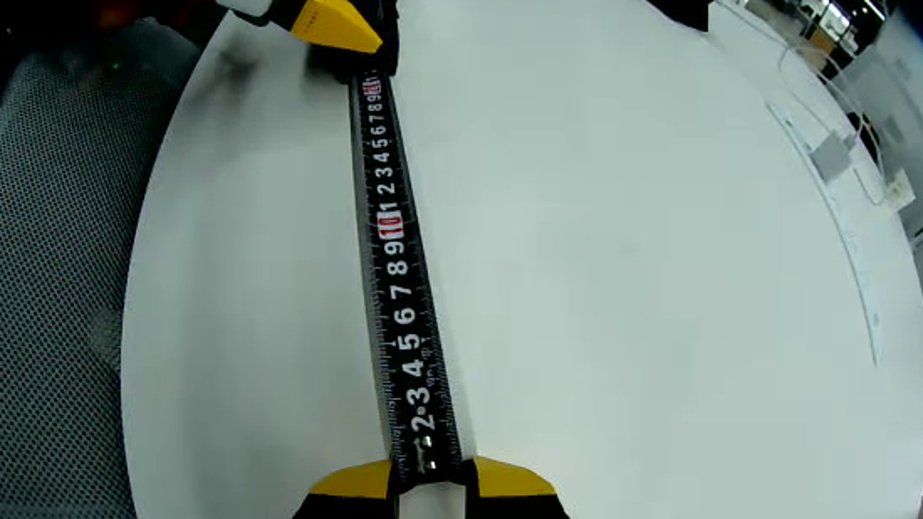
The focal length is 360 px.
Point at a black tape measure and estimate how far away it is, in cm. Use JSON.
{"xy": [405, 340], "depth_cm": 12.2}
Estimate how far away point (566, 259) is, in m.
0.155
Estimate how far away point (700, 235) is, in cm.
16.0
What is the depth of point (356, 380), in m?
0.138
